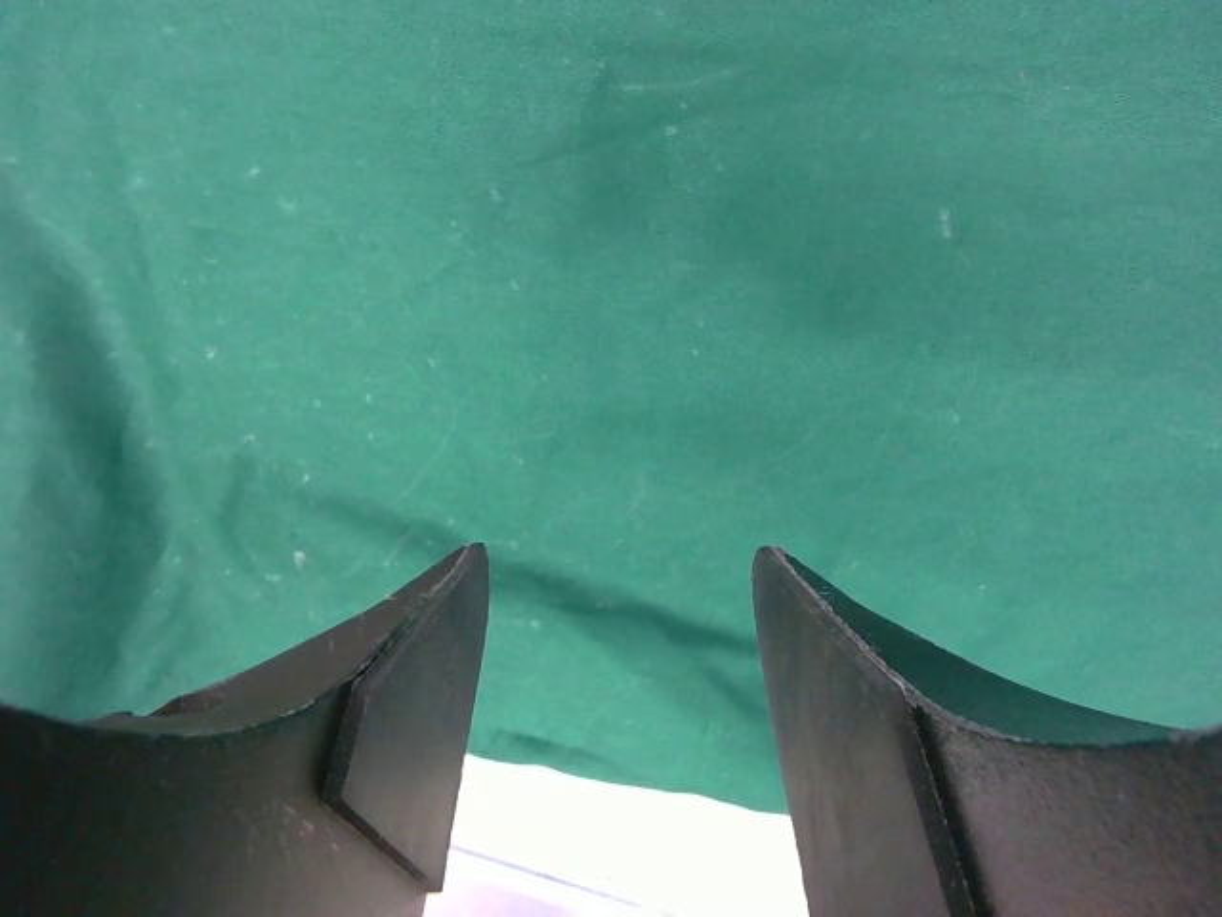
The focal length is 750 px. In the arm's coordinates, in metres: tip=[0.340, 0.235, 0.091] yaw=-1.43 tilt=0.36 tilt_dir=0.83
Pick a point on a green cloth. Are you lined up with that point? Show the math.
Green cloth: pixel (625, 295)
Spot straight below the gripper: (686, 379)
Error right in the picture ≈ -0.017 m
Error up in the picture ≈ 0.024 m
Picture right, in the arm's axes = (cos(yaw), sin(yaw)) = (cos(-1.43), sin(-1.43)) = (0.140, -0.990)
Picture up, in the arm's axes = (-sin(yaw), cos(yaw)) = (0.990, 0.140)
Move = error right · picture right + error up · picture up = -0.017 · (0.140, -0.990) + 0.024 · (0.990, 0.140) = (0.021, 0.020) m
New position = tip + move = (0.340, 0.235) + (0.021, 0.020) = (0.361, 0.255) m
Length of the move = √(0.021² + 0.020²) = 0.029 m
Lined up (within 0.02 m)? 0.029 ≥ 0.02, so no
